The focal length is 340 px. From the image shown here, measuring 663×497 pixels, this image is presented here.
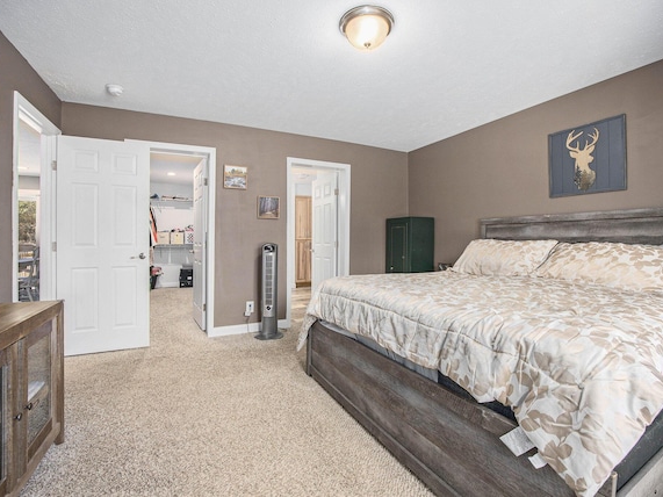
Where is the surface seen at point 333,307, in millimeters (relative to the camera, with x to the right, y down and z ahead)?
(18, 400, 2310)

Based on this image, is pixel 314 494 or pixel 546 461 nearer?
pixel 546 461

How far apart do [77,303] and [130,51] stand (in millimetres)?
2260

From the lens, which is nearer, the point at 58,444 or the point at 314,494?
the point at 314,494

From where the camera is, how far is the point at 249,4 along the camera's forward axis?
1920 millimetres

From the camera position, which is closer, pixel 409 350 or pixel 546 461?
pixel 546 461

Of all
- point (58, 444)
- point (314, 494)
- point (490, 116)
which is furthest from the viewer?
point (490, 116)

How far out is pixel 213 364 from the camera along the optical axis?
297 cm

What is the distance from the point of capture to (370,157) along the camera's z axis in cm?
475

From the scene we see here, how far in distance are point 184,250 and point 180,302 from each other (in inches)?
101

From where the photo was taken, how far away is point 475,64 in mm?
2524

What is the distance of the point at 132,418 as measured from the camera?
2064mm

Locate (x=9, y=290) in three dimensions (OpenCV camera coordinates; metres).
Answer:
(-2.18, 0.29, 2.34)

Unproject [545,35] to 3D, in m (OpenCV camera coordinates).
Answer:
(1.37, -1.36, 2.15)

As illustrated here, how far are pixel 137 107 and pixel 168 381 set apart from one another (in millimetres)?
2657

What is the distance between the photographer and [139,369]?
9.33 ft

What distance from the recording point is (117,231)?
3338 millimetres

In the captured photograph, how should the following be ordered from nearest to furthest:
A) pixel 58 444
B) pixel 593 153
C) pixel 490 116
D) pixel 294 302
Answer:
pixel 58 444
pixel 593 153
pixel 490 116
pixel 294 302

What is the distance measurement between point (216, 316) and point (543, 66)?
3.86 metres

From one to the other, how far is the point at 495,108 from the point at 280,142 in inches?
94.4

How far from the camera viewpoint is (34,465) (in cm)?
147

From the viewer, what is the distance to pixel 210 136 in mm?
3825

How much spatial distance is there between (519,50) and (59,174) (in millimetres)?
3915
